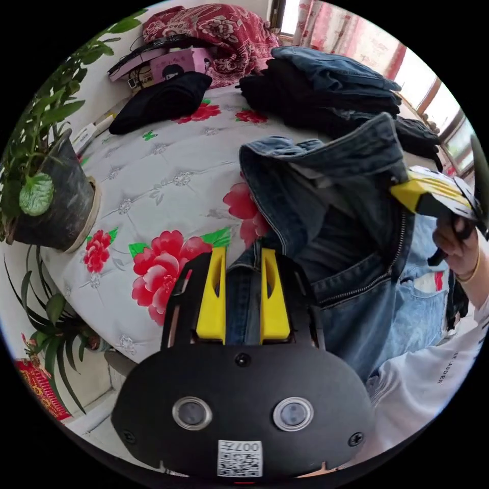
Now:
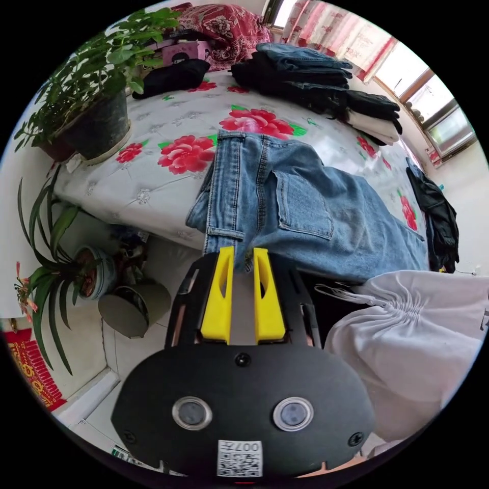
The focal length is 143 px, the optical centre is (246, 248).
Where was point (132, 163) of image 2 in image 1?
[101, 279]
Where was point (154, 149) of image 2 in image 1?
[124, 256]
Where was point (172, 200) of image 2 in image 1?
hidden
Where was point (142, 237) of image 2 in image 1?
hidden
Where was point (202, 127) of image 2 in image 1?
[194, 210]
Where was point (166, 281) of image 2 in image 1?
hidden
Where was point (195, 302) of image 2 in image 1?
on the gripper
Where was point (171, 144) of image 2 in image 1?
[146, 250]
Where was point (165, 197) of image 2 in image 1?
hidden
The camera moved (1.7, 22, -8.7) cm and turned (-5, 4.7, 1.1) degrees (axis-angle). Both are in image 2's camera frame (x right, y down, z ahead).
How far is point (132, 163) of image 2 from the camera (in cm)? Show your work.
In image 1: (101, 279)
Lens distortion: too large to triangulate
Depth ≈ 21.8 cm
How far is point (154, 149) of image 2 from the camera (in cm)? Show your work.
In image 1: (124, 256)
Lens distortion: too large to triangulate
Depth ≈ 23.3 cm
